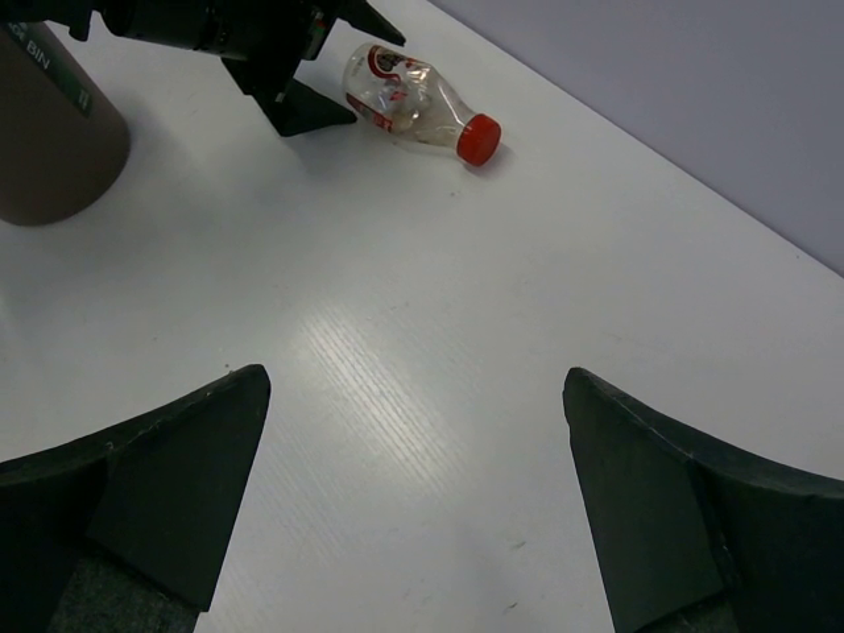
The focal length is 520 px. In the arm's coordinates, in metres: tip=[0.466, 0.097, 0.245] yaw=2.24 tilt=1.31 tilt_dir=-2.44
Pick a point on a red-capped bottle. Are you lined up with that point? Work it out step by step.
Red-capped bottle: pixel (402, 96)
Spot straight below the gripper: (465, 479)
Error right in the picture ≈ -0.043 m
Error up in the picture ≈ 0.311 m
Picture right, in the arm's axes = (cos(yaw), sin(yaw)) = (cos(2.24), sin(2.24)) = (-0.620, 0.784)
Picture up, in the arm's axes = (-sin(yaw), cos(yaw)) = (-0.784, -0.620)
Move = error right × picture right + error up × picture up = -0.043 × (-0.620, 0.784) + 0.311 × (-0.784, -0.620) = (-0.217, -0.227) m
Target = tip + move = (0.466, 0.097) + (-0.217, -0.227) = (0.249, -0.130) m
Length of the move = √((-0.217)² + (-0.227)²) = 0.314 m
Lined up (within 0.02 m)? 0.314 ≥ 0.02, so no
